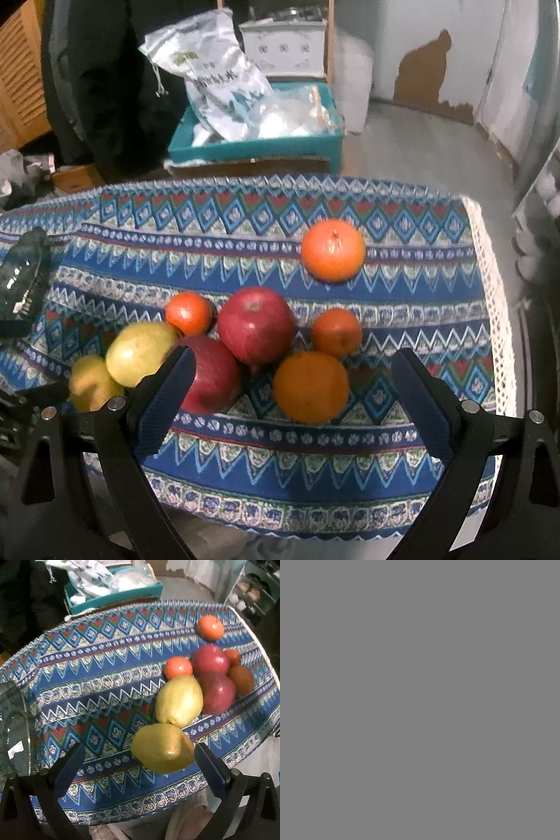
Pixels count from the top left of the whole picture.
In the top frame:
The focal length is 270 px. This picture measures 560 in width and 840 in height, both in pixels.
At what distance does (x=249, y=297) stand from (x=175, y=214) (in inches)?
7.66

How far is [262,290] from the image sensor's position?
0.24 metres

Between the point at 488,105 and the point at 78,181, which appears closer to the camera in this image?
the point at 78,181

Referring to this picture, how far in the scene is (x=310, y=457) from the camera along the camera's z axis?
0.648 ft

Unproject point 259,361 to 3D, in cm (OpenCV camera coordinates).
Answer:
(-1.8, 6.9, 22.0)

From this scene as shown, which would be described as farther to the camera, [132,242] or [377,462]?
[132,242]

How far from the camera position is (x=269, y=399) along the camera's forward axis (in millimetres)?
235

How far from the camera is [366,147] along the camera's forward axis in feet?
3.24

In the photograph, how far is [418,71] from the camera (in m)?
0.99

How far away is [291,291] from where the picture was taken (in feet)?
0.96

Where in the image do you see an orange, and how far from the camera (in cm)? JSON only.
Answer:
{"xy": [310, 385], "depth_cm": 19.1}

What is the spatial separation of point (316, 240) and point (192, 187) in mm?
202

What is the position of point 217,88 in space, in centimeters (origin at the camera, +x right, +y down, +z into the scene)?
(-13.4, -39.6, 43.8)

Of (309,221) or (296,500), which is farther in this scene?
(309,221)

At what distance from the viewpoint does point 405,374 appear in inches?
3.62

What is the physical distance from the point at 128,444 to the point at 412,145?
4.336 feet

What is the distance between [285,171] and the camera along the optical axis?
20.13 inches

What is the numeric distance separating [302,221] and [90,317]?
0.990 ft
